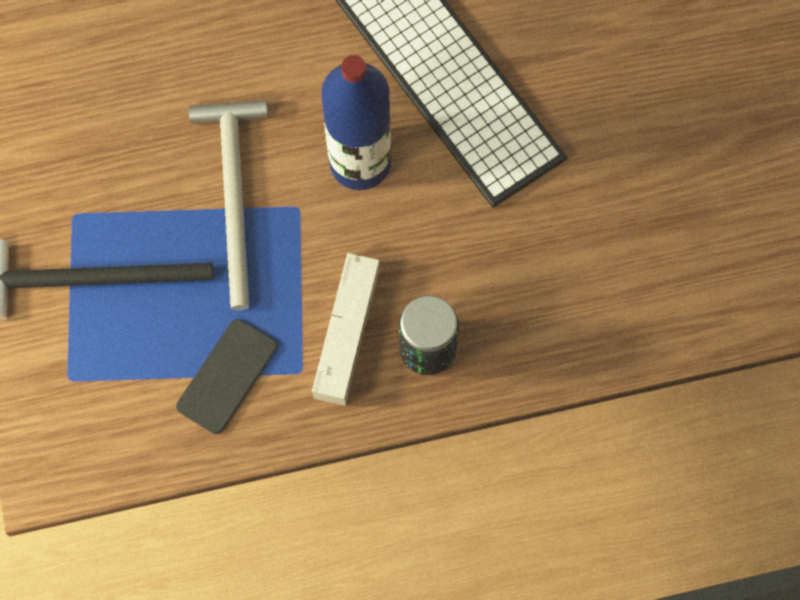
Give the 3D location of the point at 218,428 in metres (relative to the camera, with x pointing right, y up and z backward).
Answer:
(-0.244, -0.173, -2.174)

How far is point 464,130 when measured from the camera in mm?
2294

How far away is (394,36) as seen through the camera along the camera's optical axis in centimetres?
234.2

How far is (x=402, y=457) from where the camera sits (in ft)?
10.081

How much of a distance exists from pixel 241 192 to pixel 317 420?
0.343m

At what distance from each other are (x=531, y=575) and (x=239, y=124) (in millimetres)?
1133

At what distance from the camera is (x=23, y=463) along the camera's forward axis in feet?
7.117

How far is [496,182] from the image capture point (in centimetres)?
227.0

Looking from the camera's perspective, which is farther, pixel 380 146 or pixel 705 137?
pixel 705 137

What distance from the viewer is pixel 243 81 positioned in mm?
2337

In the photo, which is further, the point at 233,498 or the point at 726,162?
the point at 233,498

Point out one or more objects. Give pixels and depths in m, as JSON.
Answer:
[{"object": "hammer", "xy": [232, 184], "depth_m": 2.261}, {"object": "jar", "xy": [428, 335], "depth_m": 2.088}]

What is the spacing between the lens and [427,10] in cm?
235.1

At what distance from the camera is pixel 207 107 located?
2295mm

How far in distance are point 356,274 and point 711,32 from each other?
2.112 feet

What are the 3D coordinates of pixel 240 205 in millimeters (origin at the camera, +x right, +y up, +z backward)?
(-223, 132, -2256)

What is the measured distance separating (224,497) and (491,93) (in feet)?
3.602

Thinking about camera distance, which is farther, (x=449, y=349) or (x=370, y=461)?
(x=370, y=461)
